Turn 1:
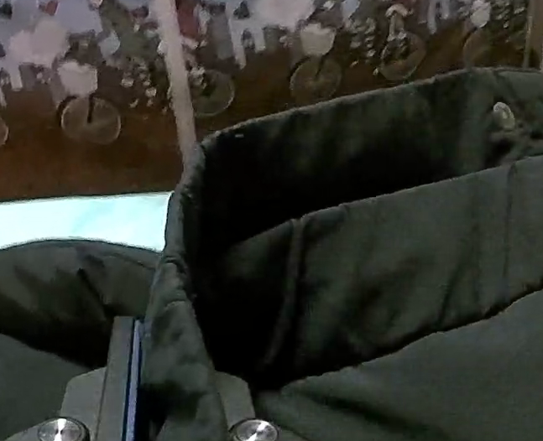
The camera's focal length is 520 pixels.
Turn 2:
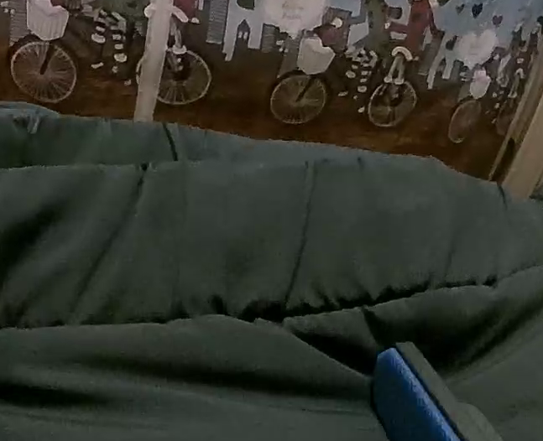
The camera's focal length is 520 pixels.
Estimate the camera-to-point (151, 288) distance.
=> Looks like 13.9 cm.
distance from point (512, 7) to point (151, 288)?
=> That's roughly 92.5 cm.
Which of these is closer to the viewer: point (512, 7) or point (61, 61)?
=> That would be point (61, 61).
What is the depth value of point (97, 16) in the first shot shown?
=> 66.9 cm.
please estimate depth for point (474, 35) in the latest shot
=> Somewhere near 80.8 cm.
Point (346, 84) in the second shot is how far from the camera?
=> Depth: 78.1 cm.
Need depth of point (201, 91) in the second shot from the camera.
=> About 71.7 cm from the camera.
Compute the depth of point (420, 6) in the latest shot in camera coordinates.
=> It's about 73.4 cm away.
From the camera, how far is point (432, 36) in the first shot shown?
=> 86.3 cm, roughly.
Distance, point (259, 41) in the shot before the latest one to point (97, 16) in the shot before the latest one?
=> About 25.1 cm.
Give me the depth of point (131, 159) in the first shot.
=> Around 83.7 cm.
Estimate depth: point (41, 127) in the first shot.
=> I'd say 75.7 cm.
